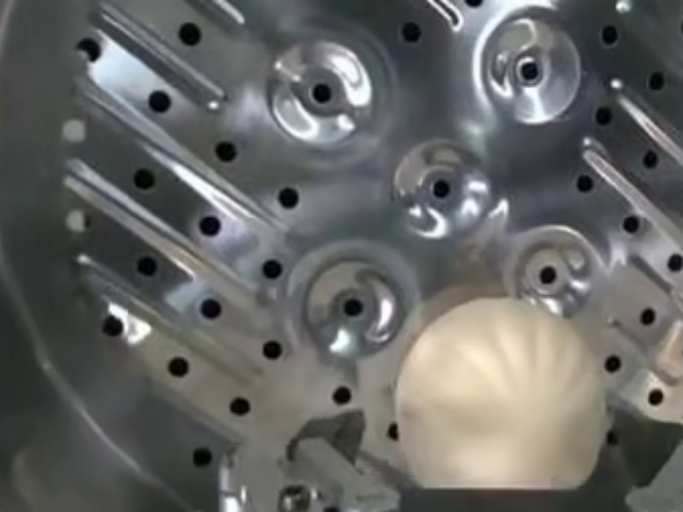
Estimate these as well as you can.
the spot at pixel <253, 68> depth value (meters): 0.222
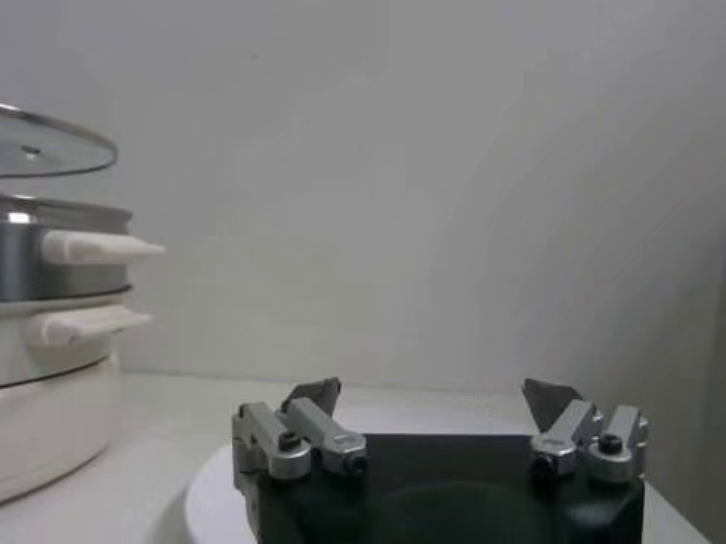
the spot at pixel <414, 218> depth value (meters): 0.698
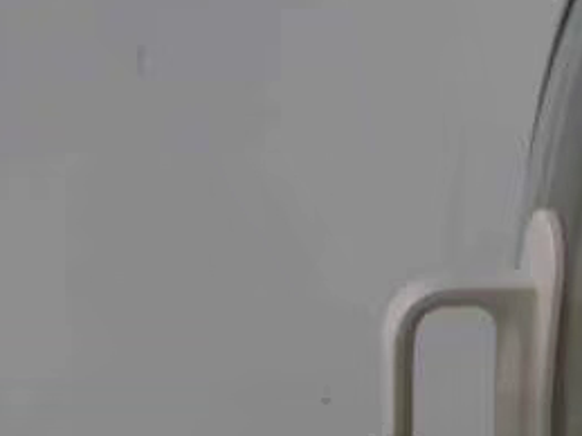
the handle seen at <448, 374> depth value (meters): 0.496
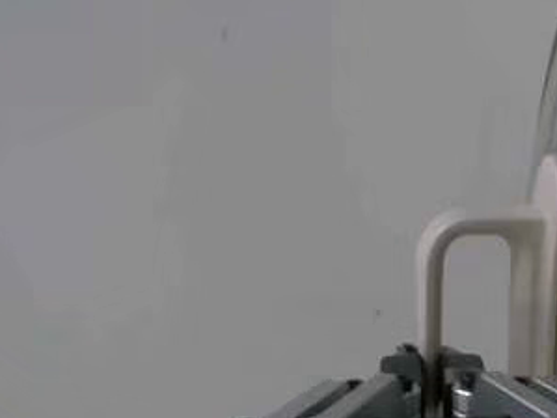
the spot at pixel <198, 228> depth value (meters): 0.544
